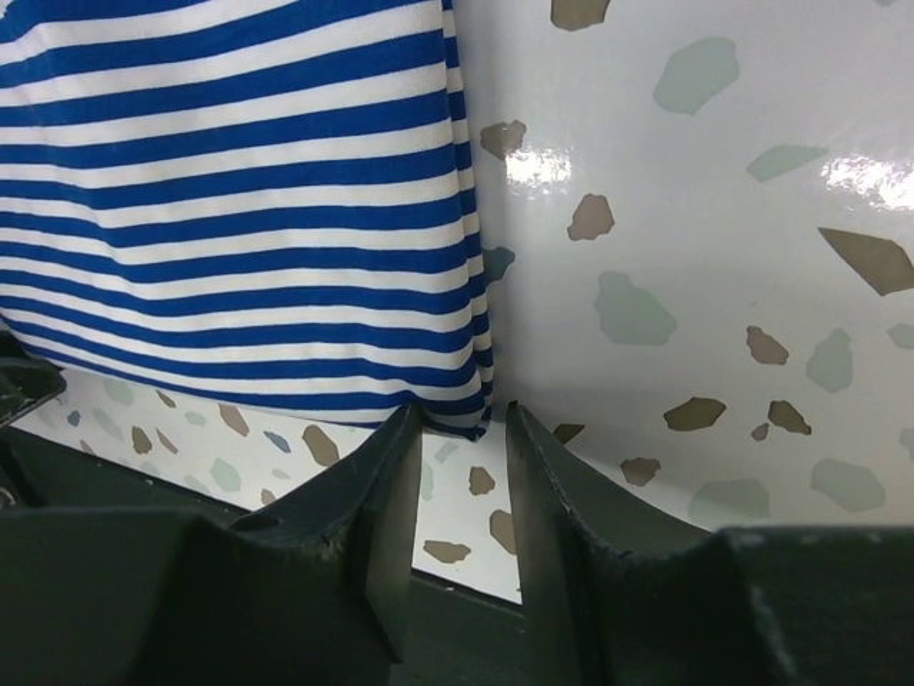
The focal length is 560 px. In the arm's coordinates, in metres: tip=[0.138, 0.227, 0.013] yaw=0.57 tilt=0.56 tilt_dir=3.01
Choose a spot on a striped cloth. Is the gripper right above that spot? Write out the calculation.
Striped cloth: at (239, 225)
Going straight down, the gripper lands at: (463, 419)
Error right in the picture ~ -0.053 m
Error up in the picture ~ 0.048 m
Picture right, in the arm's axes = (cos(yaw), sin(yaw)) = (cos(0.57), sin(0.57)) = (0.842, 0.540)
Picture up, in the arm's axes = (-sin(yaw), cos(yaw)) = (-0.540, 0.842)
Move = error right * picture right + error up * picture up = -0.053 * (0.842, 0.540) + 0.048 * (-0.540, 0.842) = (-0.071, 0.012) m
New position = tip + move = (0.138, 0.227) + (-0.071, 0.012) = (0.067, 0.239) m
Length of the move = sqrt((-0.071)**2 + 0.012**2) = 0.072 m
Lined up (within 0.02 m)? 0.072 >= 0.02, so no
